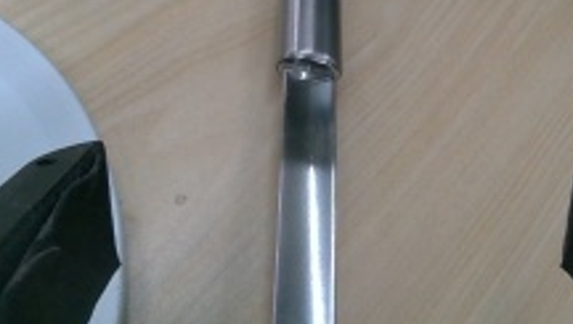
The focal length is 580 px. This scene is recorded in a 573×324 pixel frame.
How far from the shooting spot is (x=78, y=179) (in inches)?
3.50

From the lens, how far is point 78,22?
18.7 cm

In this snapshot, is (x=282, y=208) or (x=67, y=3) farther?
(x=67, y=3)

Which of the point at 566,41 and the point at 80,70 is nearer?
the point at 80,70

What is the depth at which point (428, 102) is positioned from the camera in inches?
7.81

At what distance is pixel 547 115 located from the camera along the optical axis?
206mm

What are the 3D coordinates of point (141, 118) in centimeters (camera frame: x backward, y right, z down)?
(-17.5, -4.4, -1.4)

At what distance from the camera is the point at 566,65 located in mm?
220

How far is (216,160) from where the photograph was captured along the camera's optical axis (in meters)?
0.173

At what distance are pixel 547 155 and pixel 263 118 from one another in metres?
0.099

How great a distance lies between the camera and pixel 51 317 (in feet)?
0.259

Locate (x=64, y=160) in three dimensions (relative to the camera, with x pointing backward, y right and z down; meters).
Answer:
(-0.090, -0.035, 0.000)

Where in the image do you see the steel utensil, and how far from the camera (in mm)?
(311, 83), 179 mm

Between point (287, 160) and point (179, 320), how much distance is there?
0.054m

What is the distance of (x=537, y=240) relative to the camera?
0.181 metres

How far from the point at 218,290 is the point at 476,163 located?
0.094 metres

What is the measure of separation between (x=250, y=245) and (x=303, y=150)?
3.2 cm

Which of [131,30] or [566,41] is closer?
[131,30]
